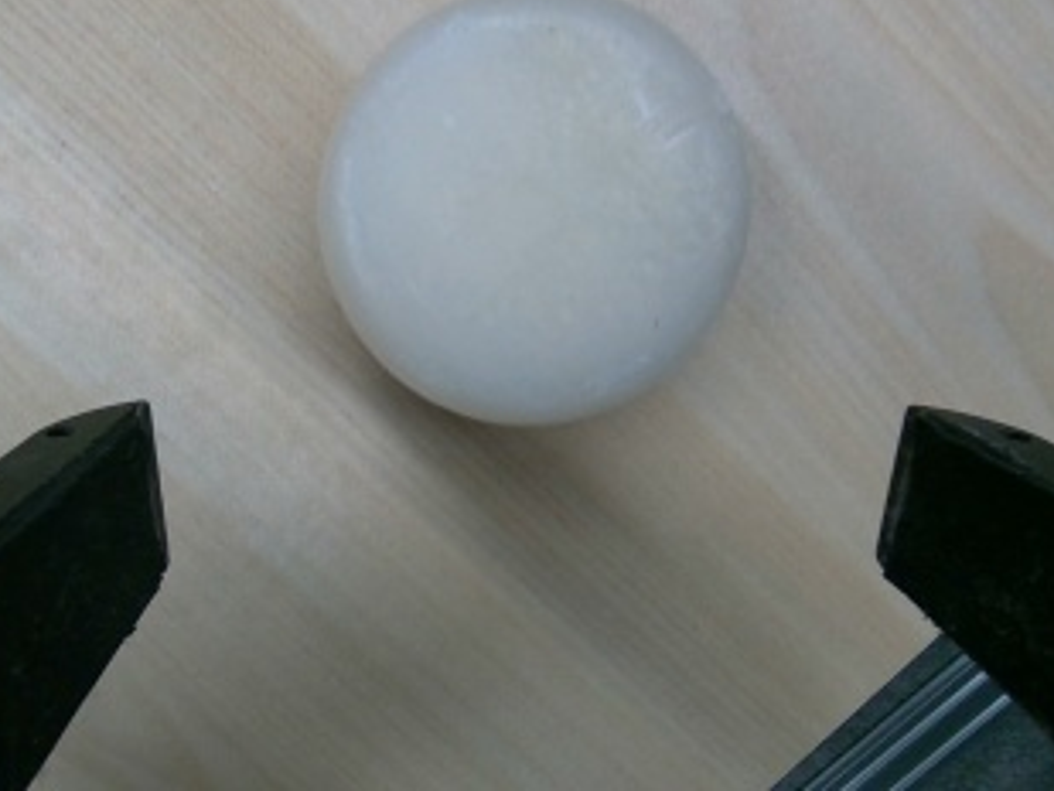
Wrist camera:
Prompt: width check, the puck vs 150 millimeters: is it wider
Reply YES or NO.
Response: NO

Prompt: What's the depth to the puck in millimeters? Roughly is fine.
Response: 104 millimeters

